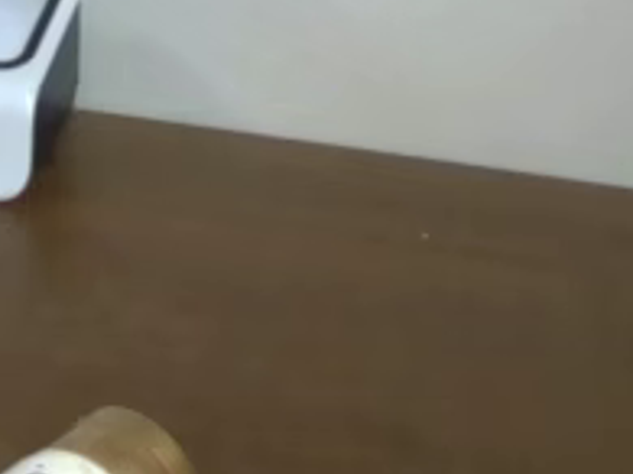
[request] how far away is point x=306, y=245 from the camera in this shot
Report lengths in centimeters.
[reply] Estimated at 53 cm.
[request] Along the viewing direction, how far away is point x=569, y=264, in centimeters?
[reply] 54 cm or so.
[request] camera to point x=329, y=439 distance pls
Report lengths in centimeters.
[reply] Depth: 39 cm.
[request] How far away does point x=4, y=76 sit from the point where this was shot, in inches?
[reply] I'd estimate 20 in.
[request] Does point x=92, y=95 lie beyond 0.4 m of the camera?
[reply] Yes
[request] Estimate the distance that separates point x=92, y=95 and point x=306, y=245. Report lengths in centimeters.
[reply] Roughly 20 cm.
